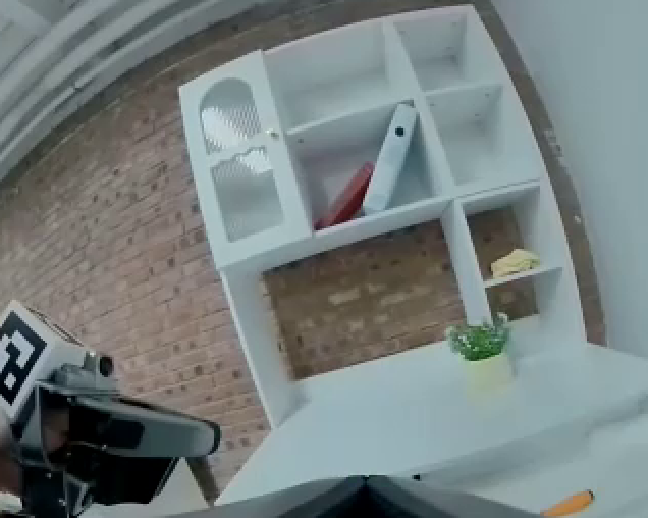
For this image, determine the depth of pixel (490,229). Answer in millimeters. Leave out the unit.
1048
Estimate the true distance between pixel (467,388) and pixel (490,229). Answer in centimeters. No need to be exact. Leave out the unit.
63
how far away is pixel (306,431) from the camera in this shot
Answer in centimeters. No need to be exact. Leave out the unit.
74
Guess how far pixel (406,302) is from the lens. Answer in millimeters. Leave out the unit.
1082
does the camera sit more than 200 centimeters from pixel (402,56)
no
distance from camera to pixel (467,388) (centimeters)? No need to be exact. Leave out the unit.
68
